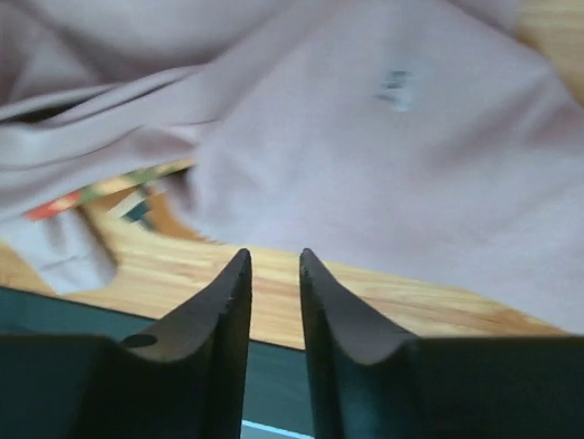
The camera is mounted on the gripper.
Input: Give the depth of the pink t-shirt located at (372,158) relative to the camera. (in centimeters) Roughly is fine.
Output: 22cm
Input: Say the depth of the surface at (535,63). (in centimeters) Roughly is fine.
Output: 17cm
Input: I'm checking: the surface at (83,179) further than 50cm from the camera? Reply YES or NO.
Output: NO
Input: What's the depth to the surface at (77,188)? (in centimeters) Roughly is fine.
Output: 20cm
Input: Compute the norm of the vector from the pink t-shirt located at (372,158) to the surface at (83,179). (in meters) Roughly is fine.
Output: 0.14m
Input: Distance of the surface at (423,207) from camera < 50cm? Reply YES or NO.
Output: YES
